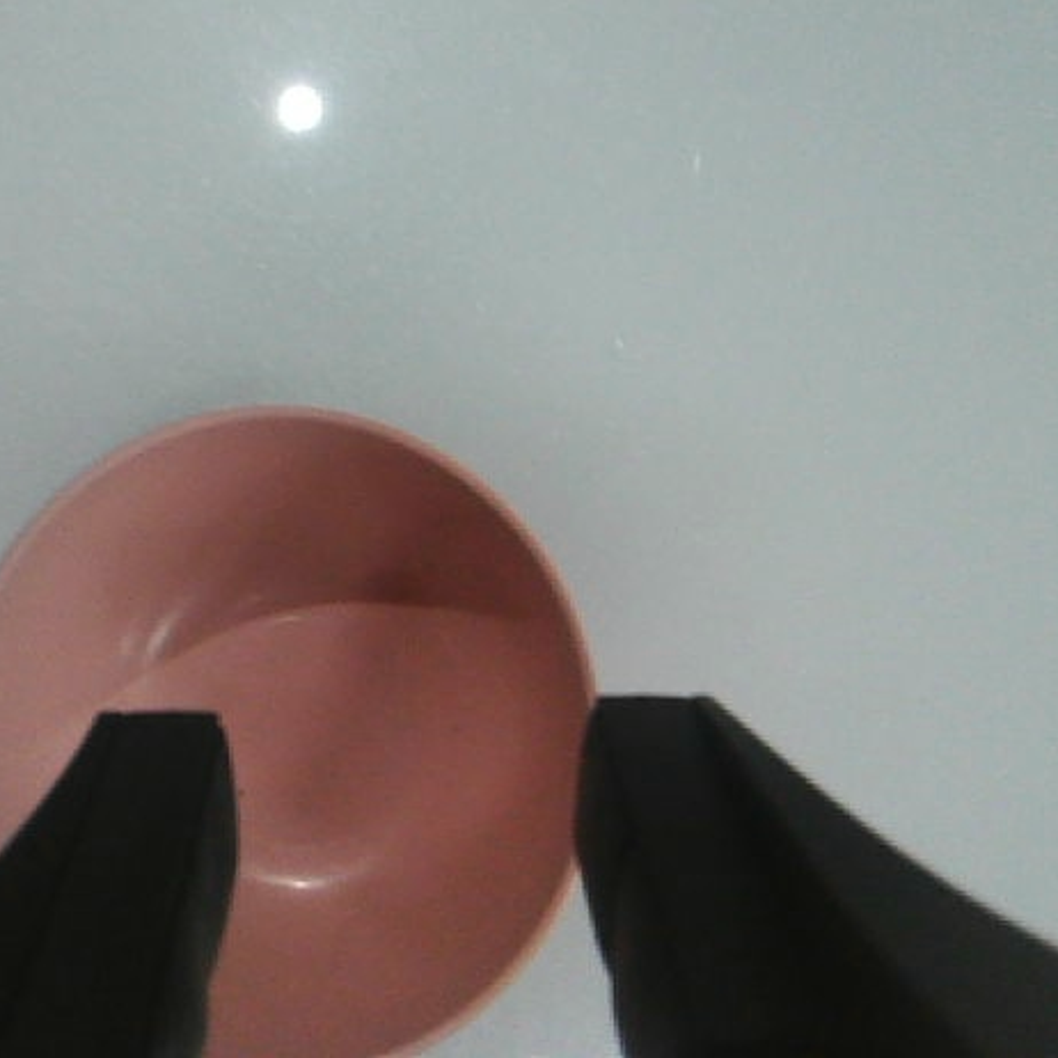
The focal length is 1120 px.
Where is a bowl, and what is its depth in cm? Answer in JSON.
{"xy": [301, 575], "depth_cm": 28.1}
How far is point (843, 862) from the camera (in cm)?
7.9
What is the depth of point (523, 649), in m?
0.250
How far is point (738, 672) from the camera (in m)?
0.286
